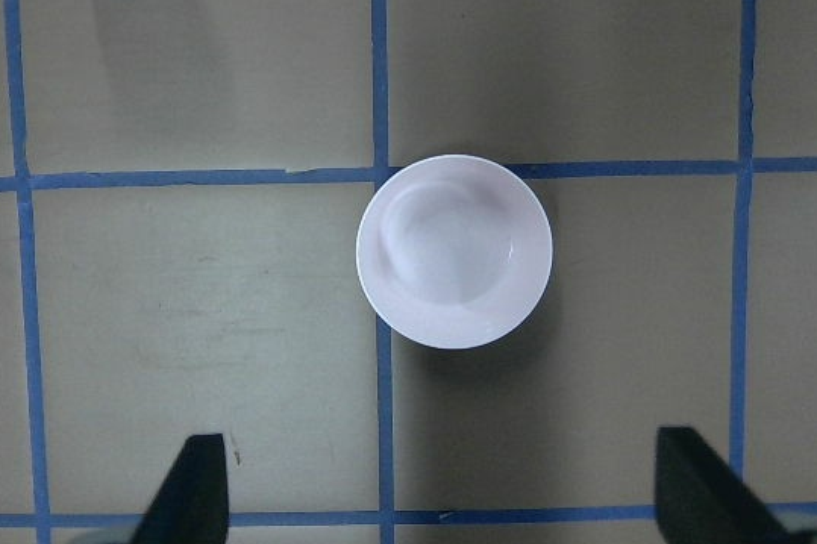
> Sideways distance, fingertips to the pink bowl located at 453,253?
Looks like 3.3 cm to the right.
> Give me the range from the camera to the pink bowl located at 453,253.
Close to 46.8 cm.
